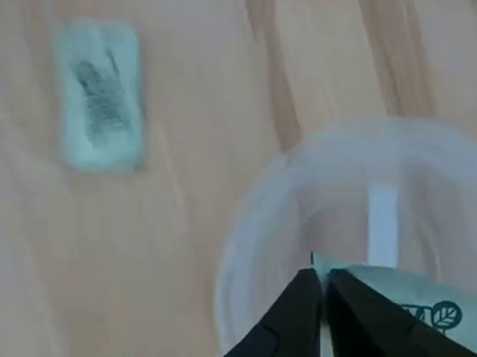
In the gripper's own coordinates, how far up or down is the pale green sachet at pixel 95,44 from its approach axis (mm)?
Up: 62 millimetres.

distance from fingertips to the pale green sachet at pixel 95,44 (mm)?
Roughly 141 millimetres.

